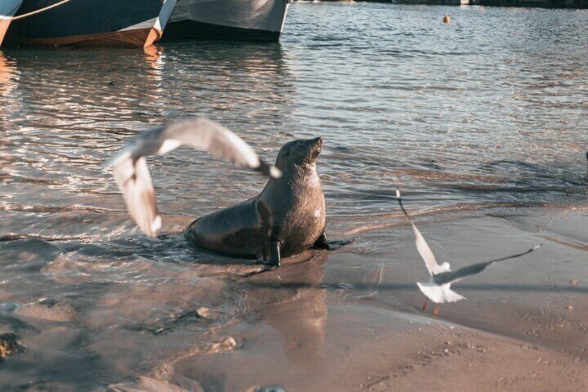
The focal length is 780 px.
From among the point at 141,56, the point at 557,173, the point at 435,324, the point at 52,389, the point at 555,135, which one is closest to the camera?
the point at 52,389

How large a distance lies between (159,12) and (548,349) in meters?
17.1

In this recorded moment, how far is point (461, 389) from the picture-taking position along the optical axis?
10.6ft

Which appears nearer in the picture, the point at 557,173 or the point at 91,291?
the point at 91,291

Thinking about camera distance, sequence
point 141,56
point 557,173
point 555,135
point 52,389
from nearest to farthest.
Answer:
point 52,389
point 557,173
point 555,135
point 141,56

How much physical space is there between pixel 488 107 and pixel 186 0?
11.8 m

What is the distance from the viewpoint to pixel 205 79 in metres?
15.2

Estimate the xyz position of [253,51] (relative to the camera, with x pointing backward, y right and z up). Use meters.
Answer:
(-20.73, -1.08, 3.84)

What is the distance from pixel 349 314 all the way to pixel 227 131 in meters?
1.36

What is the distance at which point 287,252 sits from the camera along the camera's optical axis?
5219 millimetres

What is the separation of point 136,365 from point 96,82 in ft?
37.3

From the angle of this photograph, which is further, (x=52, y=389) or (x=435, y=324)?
(x=435, y=324)

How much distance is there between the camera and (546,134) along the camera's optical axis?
1033cm

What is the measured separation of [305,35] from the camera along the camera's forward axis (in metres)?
27.6

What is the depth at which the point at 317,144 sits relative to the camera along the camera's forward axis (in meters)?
5.23

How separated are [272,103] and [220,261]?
759cm

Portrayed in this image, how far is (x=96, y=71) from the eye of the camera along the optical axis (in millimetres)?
15547

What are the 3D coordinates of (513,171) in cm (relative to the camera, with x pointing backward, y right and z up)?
(-820, 231, 26)

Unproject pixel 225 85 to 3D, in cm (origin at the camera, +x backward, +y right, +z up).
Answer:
(-1443, -126, 204)

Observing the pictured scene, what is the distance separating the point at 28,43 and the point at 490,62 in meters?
11.7

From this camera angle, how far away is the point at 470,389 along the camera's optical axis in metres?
3.23

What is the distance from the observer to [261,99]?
513 inches

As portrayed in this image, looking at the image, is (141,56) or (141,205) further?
(141,56)
